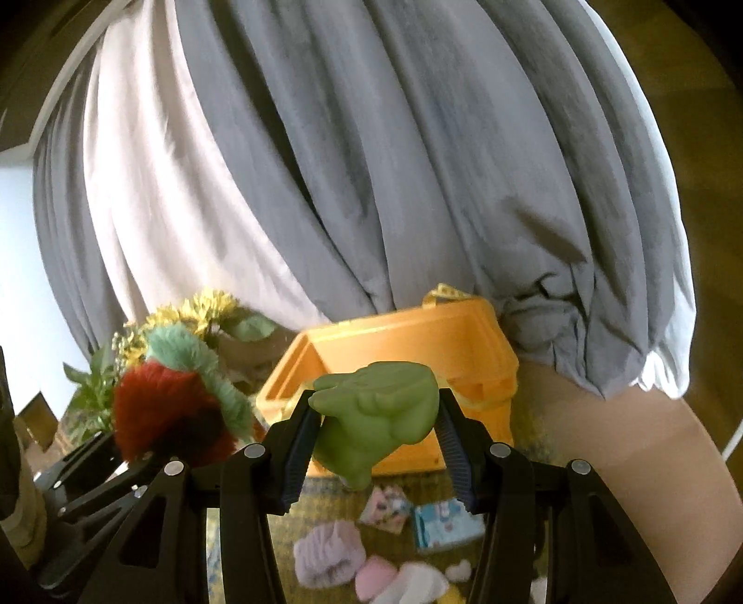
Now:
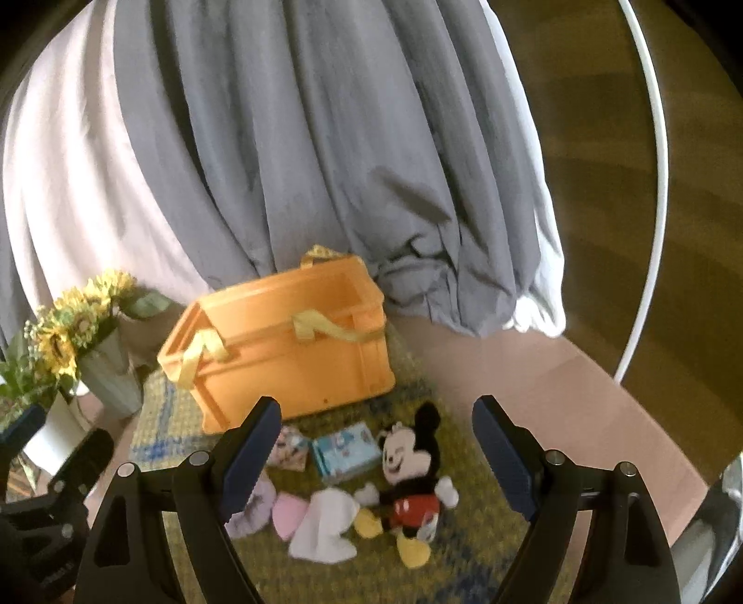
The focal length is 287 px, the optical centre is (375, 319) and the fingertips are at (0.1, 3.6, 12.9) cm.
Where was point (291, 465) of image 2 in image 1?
[388, 527]
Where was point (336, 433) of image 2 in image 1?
[442, 502]
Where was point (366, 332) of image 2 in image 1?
[494, 400]
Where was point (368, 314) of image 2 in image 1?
[499, 383]
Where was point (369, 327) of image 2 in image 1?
[498, 396]
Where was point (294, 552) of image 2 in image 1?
out of view
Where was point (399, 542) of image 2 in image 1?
out of view
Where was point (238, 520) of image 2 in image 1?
[318, 575]
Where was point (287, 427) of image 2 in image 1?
[391, 488]
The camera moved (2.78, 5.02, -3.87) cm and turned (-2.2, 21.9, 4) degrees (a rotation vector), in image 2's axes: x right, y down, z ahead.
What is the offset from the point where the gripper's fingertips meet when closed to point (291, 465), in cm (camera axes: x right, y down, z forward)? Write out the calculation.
Same point in image 1: (388, 527)
Lens distortion: too large to triangulate
Depth ≈ 28.8 cm
Right of the camera ≈ -9.6 cm
Down from the camera ≈ 16.7 cm
Offset = (right, down, depth) − fingertips = (-9.6, 16.7, 28.8) − (0.1, 3.6, 12.9) = (-9.7, 13.1, 15.9) cm
Would the fingertips close on that exact spot? no
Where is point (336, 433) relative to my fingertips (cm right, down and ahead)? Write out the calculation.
Same point in image 1: (442, 502)
Lens distortion: too large to triangulate
Depth ≈ 30.6 cm
Right of the camera ≈ -4.5 cm
Down from the camera ≈ 12.9 cm
Offset = (right, down, depth) − fingertips = (-4.5, 12.9, 30.6) − (0.1, 3.6, 12.9) = (-4.6, 9.3, 17.7) cm
Would the fingertips close on that exact spot? no
